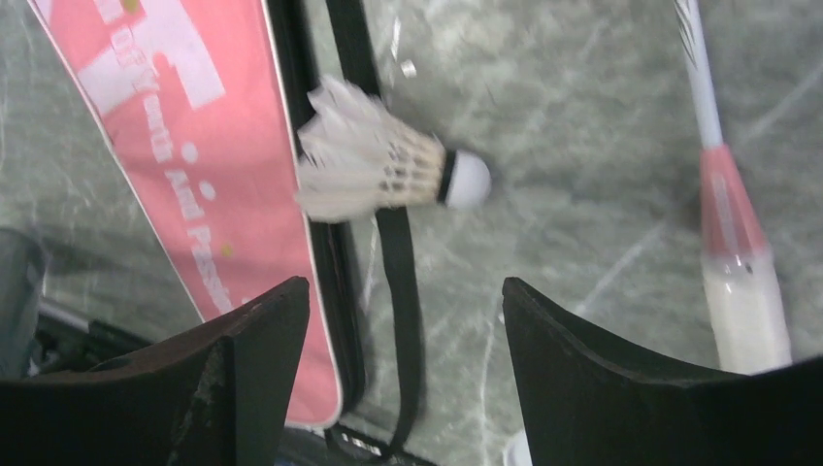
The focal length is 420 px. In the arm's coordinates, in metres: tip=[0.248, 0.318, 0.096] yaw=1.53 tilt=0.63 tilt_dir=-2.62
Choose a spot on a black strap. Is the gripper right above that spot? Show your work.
Black strap: pixel (355, 65)
Going straight down, the gripper lands at: (467, 215)
Offset right in the image ≈ -0.060 m
Offset up in the image ≈ 0.075 m
Image right, in the arm's axes = (cos(yaw), sin(yaw)) = (cos(1.53), sin(1.53)) = (0.041, 0.999)
Image up, in the arm's axes = (-sin(yaw), cos(yaw)) = (-0.999, 0.041)
Move = offset right * image right + offset up * image up = -0.060 * (0.041, 0.999) + 0.075 * (-0.999, 0.041) = (-0.077, -0.057) m
Goal = tip + move = (0.248, 0.318) + (-0.077, -0.057) = (0.171, 0.261) m
Length of the move = sqrt((-0.077)^2 + (-0.057)^2) = 0.096 m
Lined up (within 0.02 m)? 0.096 >= 0.02, so no
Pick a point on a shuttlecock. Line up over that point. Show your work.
Shuttlecock: pixel (373, 165)
Going straight down, the gripper lands at: (467, 215)
Offset right in the image ≈ -0.030 m
Offset up in the image ≈ 0.033 m
Image right, in the arm's axes = (cos(yaw), sin(yaw)) = (cos(1.53), sin(1.53)) = (0.041, 0.999)
Image up, in the arm's axes = (-sin(yaw), cos(yaw)) = (-0.999, 0.041)
Move = offset right * image right + offset up * image up = -0.030 * (0.041, 0.999) + 0.033 * (-0.999, 0.041) = (-0.034, -0.029) m
Goal = tip + move = (0.248, 0.318) + (-0.034, -0.029) = (0.214, 0.289) m
Length of the move = sqrt((-0.034)^2 + (-0.029)^2) = 0.045 m
Lined up before moving (within 0.02 m)? 0.045 >= 0.02, so no
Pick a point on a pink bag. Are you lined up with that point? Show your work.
Pink bag: pixel (189, 101)
Going straight down, the gripper lands at: (467, 215)
Offset right in the image ≈ -0.161 m
Offset up in the image ≈ 0.056 m
Image right, in the arm's axes = (cos(yaw), sin(yaw)) = (cos(1.53), sin(1.53)) = (0.041, 0.999)
Image up, in the arm's axes = (-sin(yaw), cos(yaw)) = (-0.999, 0.041)
Move = offset right * image right + offset up * image up = -0.161 * (0.041, 0.999) + 0.056 * (-0.999, 0.041) = (-0.063, -0.159) m
Goal = tip + move = (0.248, 0.318) + (-0.063, -0.159) = (0.185, 0.159) m
Length of the move = sqrt((-0.063)^2 + (-0.159)^2) = 0.171 m
Lined up (within 0.02 m)? 0.171 >= 0.02, so no
